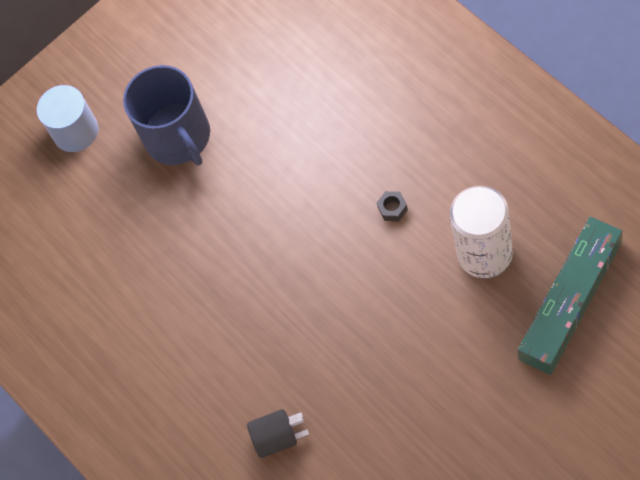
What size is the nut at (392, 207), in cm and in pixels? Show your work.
True size ~ 3.9 cm
Edges: (385, 192), (399, 220)
Size in the image = sqrt((399 - 385)**2 + (220 - 192)**2) = 31 px
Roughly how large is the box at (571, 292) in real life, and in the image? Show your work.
True size ~ 19.0 cm
Edges: (532, 366), (608, 224)
Size in the image = sqrt((608 - 532)**2 + (366 - 224)**2) = 161 px
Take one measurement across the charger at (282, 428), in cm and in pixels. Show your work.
True size ~ 6.3 cm
Edges: (252, 441), (303, 421)
Size in the image = sqrt((303 - 252)**2 + (441 - 421)**2) = 55 px
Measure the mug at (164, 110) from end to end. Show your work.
True size ~ 12.9 cm
Edges: (144, 69), (190, 160)
Size in the image = sqrt((190 - 144)**2 + (160 - 69)**2) = 102 px
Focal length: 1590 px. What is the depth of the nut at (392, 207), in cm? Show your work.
Depth = focal length * true size / size in the image = 1590 * 3.9 / 31 = 200.0 cm
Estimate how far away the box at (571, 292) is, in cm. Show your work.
Depth = focal length * true size / size in the image = 1590 * 19.0 / 161 = 187.6 cm
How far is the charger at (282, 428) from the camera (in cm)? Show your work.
Depth = focal length * true size / size in the image = 1590 * 6.3 / 55 = 182.1 cm
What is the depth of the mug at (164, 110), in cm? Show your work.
Depth = focal length * true size / size in the image = 1590 * 12.9 / 102 = 201.1 cm
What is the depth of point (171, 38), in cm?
208.1
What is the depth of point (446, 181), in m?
1.938
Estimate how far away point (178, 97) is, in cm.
201.7
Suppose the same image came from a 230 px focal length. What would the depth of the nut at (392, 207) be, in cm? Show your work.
Depth = focal length * true size / size in the image = 230 * 3.9 / 31 = 28.9 cm
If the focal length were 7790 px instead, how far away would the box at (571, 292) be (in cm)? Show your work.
Depth = focal length * true size / size in the image = 7790 * 19.0 / 161 = 919.3 cm
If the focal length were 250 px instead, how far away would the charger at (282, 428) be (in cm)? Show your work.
Depth = focal length * true size / size in the image = 250 * 6.3 / 55 = 28.6 cm
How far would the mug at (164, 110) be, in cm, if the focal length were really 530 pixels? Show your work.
Depth = focal length * true size / size in the image = 530 * 12.9 / 102 = 67.0 cm
